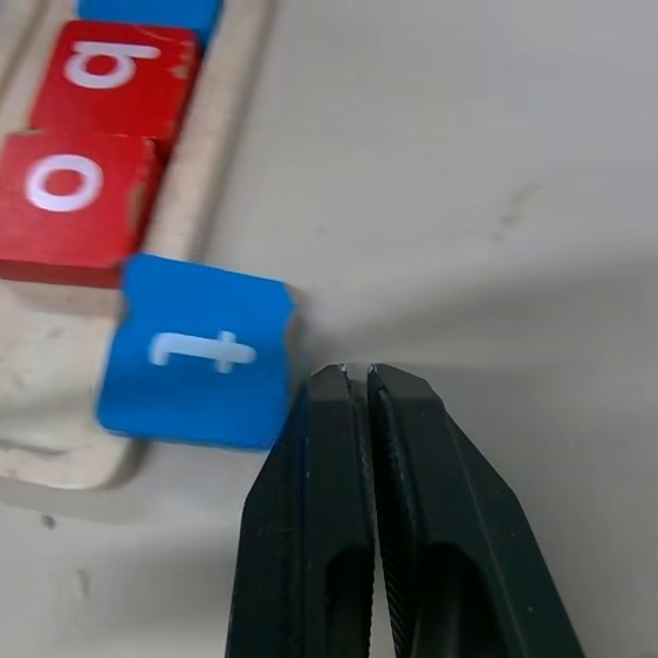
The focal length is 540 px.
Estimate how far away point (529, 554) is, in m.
0.061
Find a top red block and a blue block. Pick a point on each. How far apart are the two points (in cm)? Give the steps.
Top red block: at (117, 78), depth ≈ 11.6 cm
Blue block: at (199, 373), depth ≈ 9.4 cm
Offset across the image ≈ 6.6 cm
Depth offset = 11.6 - 9.4 = 2.2 cm
Distance = √(offset across the image² + depth offset²) = √(6.6² + 2.2²) = 7.0 cm
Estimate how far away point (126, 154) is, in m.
0.110
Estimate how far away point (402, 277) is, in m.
0.112
